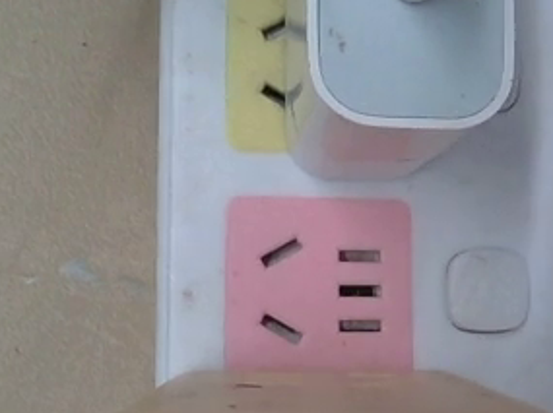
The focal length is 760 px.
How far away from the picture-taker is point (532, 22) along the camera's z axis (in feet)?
0.68

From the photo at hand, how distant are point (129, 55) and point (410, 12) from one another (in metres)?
0.08

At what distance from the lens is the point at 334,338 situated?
0.18m

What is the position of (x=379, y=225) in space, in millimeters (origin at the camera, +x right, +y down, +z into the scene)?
(25, 5, 186)

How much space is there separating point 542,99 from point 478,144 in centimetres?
2.3

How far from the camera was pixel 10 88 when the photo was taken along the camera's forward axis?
17.9 cm

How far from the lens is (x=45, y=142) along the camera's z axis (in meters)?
0.18

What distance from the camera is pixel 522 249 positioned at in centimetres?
19.2

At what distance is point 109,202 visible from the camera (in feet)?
0.58

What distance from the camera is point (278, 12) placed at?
192mm

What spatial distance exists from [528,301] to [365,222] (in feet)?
0.15

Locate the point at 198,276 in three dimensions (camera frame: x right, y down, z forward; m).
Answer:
(-0.018, 0.016, 0.177)

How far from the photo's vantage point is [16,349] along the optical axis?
16.8cm

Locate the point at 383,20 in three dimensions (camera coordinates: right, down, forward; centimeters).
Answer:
(1.8, -3.0, 12.7)

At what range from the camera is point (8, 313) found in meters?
0.17

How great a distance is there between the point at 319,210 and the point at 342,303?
0.076 ft

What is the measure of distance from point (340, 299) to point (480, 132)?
0.190 ft

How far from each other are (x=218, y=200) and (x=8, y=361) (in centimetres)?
5.9
